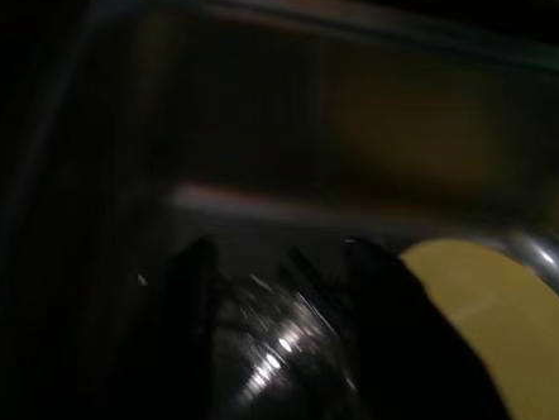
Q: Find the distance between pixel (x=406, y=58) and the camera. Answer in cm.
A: about 36.4 cm
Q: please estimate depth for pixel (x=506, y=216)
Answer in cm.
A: about 49.6 cm
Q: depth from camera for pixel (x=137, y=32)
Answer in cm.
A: about 29.6 cm
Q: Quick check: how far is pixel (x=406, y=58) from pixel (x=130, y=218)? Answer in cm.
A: about 23.5 cm
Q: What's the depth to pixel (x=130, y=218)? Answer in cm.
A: about 38.9 cm
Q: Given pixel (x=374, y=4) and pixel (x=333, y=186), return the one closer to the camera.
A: pixel (x=374, y=4)
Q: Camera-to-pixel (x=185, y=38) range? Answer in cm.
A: about 31.7 cm
